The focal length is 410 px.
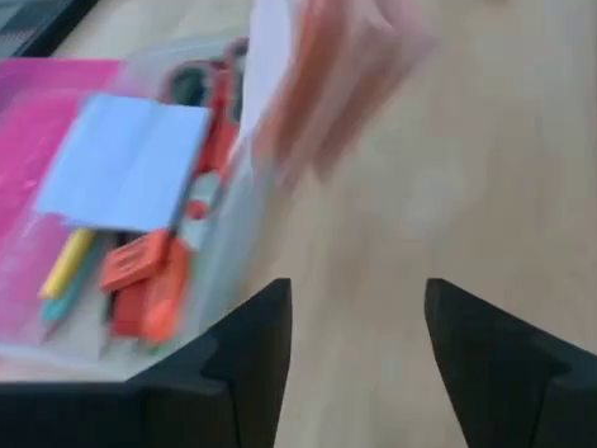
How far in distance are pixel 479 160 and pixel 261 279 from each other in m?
0.121

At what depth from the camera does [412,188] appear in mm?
200

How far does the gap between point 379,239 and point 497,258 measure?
0.052 m

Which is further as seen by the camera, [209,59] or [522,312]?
[209,59]

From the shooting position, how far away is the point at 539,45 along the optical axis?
0.732 feet

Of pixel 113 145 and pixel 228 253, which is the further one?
pixel 113 145

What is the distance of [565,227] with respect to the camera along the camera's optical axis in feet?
0.535

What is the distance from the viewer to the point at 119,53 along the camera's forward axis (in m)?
0.387

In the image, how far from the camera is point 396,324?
166mm

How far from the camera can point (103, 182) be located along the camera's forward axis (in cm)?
22.7

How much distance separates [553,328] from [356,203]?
10.1 centimetres

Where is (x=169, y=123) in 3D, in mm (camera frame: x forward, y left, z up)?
(237, 73, 57)

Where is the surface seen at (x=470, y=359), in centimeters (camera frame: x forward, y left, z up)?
(7.8, -3.4, -2.7)

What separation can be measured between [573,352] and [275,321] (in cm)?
5.3

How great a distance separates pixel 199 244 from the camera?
19.1cm

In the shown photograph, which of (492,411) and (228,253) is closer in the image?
(492,411)

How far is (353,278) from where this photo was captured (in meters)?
0.184

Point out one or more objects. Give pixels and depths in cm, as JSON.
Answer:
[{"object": "yellow pencil", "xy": [69, 263], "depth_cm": 22.9}]
